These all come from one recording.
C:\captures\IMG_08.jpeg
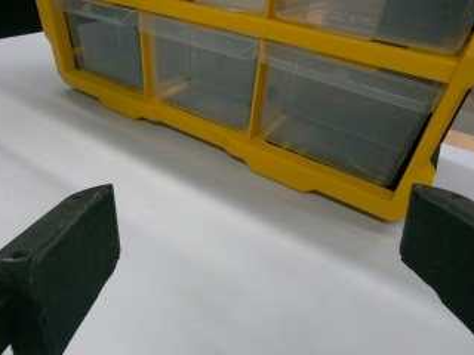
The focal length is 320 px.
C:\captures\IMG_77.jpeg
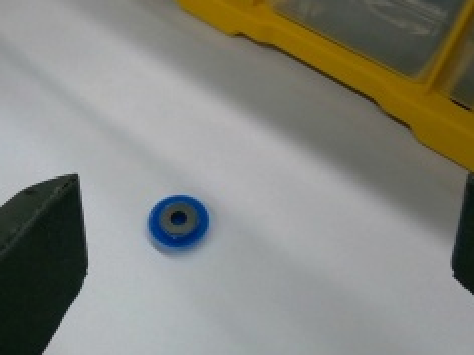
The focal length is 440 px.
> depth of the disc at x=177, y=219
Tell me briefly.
That's 20.8 cm.
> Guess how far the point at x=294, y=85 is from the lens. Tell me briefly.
Approximately 27.1 cm.
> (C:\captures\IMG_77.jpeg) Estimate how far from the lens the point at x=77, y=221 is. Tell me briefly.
Maybe 9.1 cm.
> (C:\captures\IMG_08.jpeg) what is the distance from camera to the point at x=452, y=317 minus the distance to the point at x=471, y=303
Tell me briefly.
The gap is 10.7 cm.
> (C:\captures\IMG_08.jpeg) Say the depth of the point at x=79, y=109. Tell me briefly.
It's about 33.9 cm away.
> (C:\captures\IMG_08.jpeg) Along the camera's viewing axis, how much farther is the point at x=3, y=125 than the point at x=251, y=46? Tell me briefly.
7.3 cm more distance.
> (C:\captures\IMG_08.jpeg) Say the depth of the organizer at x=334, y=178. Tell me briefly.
The depth is 24.1 cm.
